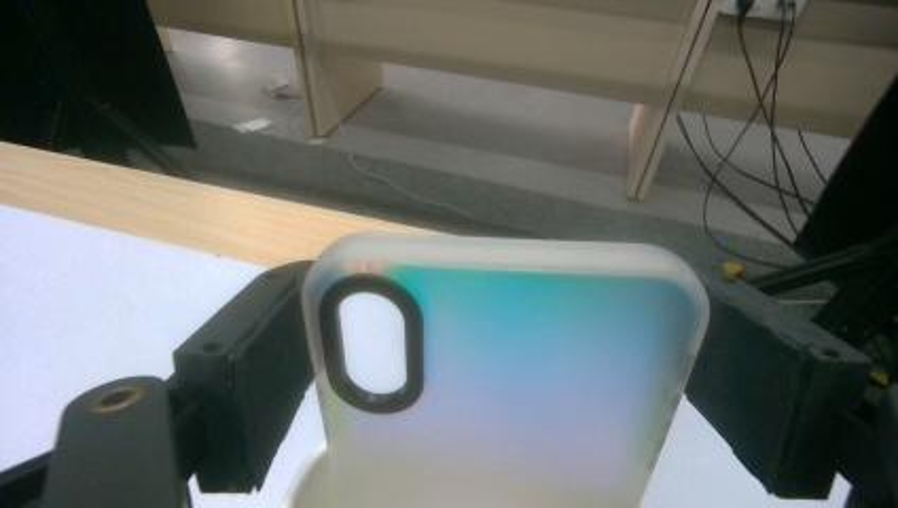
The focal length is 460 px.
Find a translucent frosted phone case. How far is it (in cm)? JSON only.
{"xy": [553, 329], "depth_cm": 7.8}
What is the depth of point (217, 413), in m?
0.069
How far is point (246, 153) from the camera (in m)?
1.701
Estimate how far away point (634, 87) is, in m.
1.408
